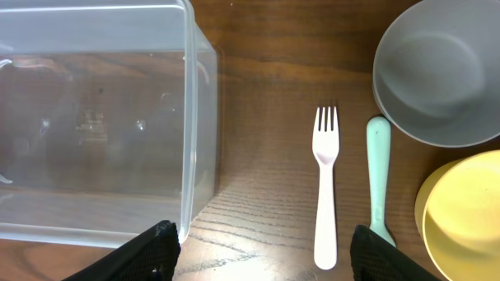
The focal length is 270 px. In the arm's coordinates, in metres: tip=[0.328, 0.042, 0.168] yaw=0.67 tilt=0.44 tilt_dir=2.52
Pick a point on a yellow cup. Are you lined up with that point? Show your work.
Yellow cup: pixel (471, 205)
Spot straight below the gripper: (284, 180)
Gap right in the picture ≈ 0.176 m
Gap up in the picture ≈ -0.021 m
Picture right, in the arm's axes = (cos(yaw), sin(yaw)) = (cos(0.67), sin(0.67)) = (0.784, 0.621)
Picture up, in the arm's axes = (-sin(yaw), cos(yaw)) = (-0.621, 0.784)
Move = gap right × picture right + gap up × picture up = 0.176 × (0.784, 0.621) + (-0.021) × (-0.621, 0.784) = (0.151, 0.093) m
Target = tip + move = (0.328, 0.042) + (0.151, 0.093) = (0.479, 0.135) m
Distance to move = √(0.151² + 0.093²) = 0.177 m
Lined up (within 0.02 m)? 0.177 ≥ 0.02, so no
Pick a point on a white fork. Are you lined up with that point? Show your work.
White fork: pixel (324, 134)
Spot straight below the gripper: (284, 180)
Gap right in the picture ≈ 0.040 m
Gap up in the picture ≈ 0.046 m
Picture right, in the arm's axes = (cos(yaw), sin(yaw)) = (cos(0.67), sin(0.67)) = (0.784, 0.621)
Picture up, in the arm's axes = (-sin(yaw), cos(yaw)) = (-0.621, 0.784)
Move = gap right × picture right + gap up × picture up = 0.040 × (0.784, 0.621) + 0.046 × (-0.621, 0.784) = (0.003, 0.061) m
Target = tip + move = (0.328, 0.042) + (0.003, 0.061) = (0.331, 0.103) m
Distance to move = √(0.003² + 0.061²) = 0.061 m
Lined up (within 0.02 m)? 0.061 ≥ 0.02, so no
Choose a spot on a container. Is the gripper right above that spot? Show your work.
Container: pixel (109, 93)
Spot straight below the gripper: (284, 180)
Gap right in the picture ≈ -0.196 m
Gap up in the picture ≈ 0.093 m
Picture right, in the arm's axes = (cos(yaw), sin(yaw)) = (cos(0.67), sin(0.67)) = (0.784, 0.621)
Picture up, in the arm's axes = (-sin(yaw), cos(yaw)) = (-0.621, 0.784)
Move = gap right × picture right + gap up × picture up = -0.196 × (0.784, 0.621) + 0.093 × (-0.621, 0.784) = (-0.211, -0.049) m
Target = tip + move = (0.328, 0.042) + (-0.211, -0.049) = (0.117, -0.007) m
Distance to move = √((-0.211)² + (-0.049)²) = 0.217 m
Lined up (within 0.02 m)? 0.217 ≥ 0.02, so no
